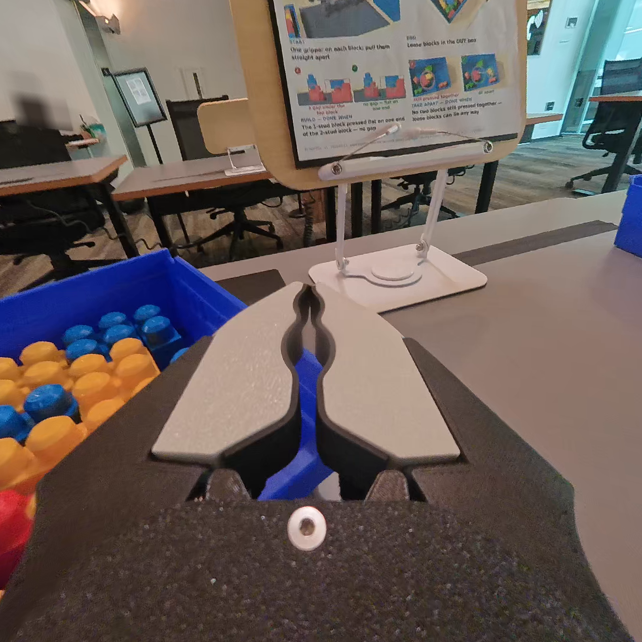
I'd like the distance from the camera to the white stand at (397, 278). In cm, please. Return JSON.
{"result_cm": 45.3}

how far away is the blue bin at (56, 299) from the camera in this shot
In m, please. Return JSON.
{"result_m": 0.312}

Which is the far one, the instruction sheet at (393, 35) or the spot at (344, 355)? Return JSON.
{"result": "instruction sheet at (393, 35)"}

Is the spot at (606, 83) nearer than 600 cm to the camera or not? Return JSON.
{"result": true}

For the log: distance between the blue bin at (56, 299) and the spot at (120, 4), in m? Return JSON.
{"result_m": 7.216}

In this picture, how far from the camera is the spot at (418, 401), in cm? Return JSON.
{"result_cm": 7.7}

